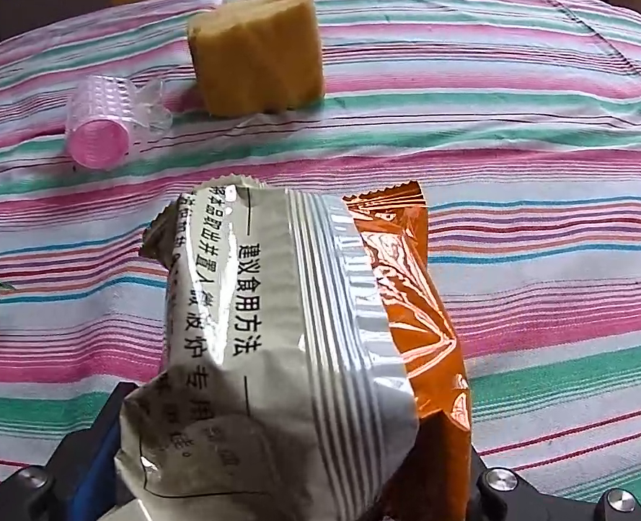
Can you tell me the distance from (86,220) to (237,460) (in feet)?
0.531

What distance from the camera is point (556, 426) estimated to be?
11.7 centimetres

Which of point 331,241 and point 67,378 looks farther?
point 67,378

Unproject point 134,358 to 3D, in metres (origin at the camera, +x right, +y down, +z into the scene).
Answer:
(-0.061, 0.033, 0.136)

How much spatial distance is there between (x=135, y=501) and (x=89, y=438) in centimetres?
2.2

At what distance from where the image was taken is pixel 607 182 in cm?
19.1

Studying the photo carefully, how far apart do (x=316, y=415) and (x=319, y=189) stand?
137 millimetres

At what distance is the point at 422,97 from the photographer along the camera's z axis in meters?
0.241

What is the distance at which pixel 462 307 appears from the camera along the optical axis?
0.147 metres

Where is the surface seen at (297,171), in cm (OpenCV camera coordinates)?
(-1.0, -4.0, 19.9)

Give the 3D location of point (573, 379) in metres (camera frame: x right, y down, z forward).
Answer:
(0.085, 0.038, 0.127)

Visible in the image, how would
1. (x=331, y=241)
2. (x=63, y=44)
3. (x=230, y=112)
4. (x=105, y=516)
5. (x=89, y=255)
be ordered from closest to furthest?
(x=105, y=516) < (x=331, y=241) < (x=89, y=255) < (x=230, y=112) < (x=63, y=44)

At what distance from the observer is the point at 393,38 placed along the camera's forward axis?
0.296 metres

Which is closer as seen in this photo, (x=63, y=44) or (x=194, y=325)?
(x=194, y=325)

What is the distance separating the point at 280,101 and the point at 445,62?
12.3 cm

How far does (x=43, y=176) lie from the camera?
213 millimetres

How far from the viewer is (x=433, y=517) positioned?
0.233ft

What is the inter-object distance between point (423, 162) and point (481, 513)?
0.160 metres

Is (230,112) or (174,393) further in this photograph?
(230,112)

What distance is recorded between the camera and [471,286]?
153 mm

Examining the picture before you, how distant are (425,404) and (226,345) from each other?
0.035 metres

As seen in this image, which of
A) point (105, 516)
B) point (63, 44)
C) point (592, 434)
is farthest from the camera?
point (63, 44)

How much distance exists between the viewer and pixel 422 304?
0.088 metres
